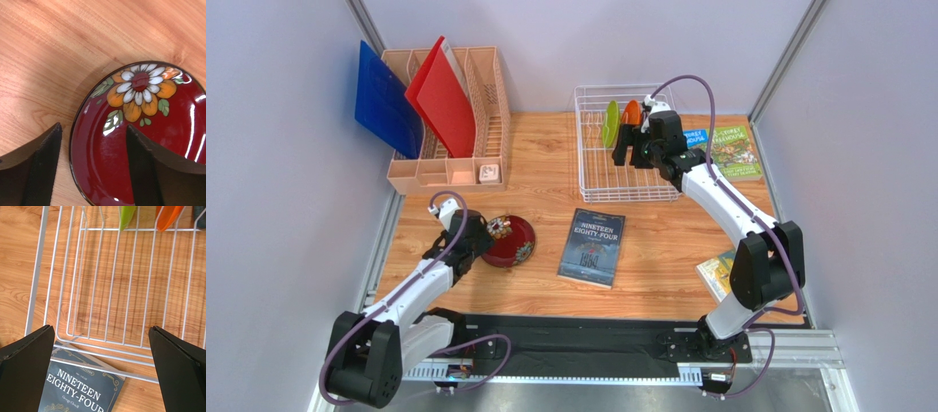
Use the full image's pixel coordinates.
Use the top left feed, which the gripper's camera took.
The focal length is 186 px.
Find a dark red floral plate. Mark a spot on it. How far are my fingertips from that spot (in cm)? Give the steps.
Where the fingertips would meet: pixel (93, 128), depth: about 14.9 cm
Dark red floral plate: pixel (162, 116), depth: about 19.3 cm
Ahead = object depth - fingertip depth = 19.3 - 14.9 = 4.4 cm
Right of the fingertips: about 7.1 cm
Down from the fingertips: about -0.7 cm
Distance = sqrt(ahead^2 + right^2 + down^2) = sqrt(4.4^2 + 7.1^2 + (-0.7)^2) = 8.4 cm
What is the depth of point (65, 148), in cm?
17.9
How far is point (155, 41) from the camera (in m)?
0.19
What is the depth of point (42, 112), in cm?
16.9
